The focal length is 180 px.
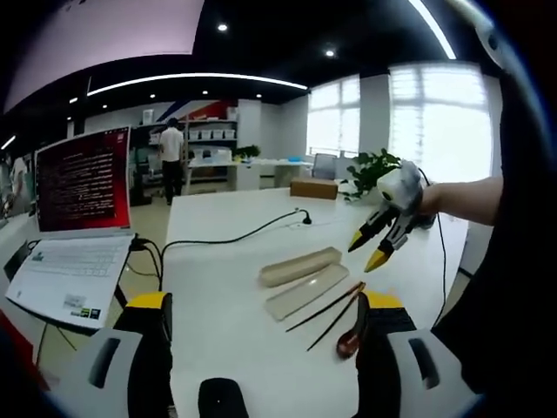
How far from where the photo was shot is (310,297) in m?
0.363

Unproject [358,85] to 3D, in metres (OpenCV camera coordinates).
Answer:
(1.693, -2.475, 2.730)

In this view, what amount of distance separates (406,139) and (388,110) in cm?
60.8

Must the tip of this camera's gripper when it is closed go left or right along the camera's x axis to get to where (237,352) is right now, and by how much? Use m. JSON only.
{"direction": "left", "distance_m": 0.055}

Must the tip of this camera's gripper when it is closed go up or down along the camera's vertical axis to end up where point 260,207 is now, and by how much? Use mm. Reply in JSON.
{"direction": "up", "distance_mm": 67}

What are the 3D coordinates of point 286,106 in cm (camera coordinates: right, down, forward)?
(45.6, -334.4, 523.0)

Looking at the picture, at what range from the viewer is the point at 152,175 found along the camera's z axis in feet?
12.726

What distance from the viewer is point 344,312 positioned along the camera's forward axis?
318 millimetres

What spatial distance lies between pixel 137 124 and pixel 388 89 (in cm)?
644.1

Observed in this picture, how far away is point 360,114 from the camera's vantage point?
9.234ft

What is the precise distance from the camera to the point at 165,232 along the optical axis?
2.235 metres

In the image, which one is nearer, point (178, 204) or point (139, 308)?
point (139, 308)

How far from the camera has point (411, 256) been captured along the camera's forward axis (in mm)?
500

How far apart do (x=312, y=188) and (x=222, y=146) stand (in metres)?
4.767

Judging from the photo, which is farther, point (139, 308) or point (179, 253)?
point (179, 253)

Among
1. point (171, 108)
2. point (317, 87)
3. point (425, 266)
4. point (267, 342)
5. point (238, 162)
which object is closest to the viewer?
point (267, 342)

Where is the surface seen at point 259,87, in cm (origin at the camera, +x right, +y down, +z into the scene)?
(-38.0, -368.2, 460.5)

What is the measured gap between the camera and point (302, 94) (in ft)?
14.489

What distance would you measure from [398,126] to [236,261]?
3.113 meters

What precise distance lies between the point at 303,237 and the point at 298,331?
38.3 centimetres

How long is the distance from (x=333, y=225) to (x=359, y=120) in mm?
3105

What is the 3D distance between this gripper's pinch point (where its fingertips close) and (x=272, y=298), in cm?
27.1

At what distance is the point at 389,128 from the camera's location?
233.5 centimetres

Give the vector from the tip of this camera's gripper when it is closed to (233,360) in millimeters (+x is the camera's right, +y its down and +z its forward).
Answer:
(-59, 185, 90)

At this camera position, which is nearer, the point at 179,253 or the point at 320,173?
the point at 179,253

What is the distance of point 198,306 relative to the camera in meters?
0.318

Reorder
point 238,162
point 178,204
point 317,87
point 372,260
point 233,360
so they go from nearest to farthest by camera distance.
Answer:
point 233,360, point 372,260, point 178,204, point 238,162, point 317,87
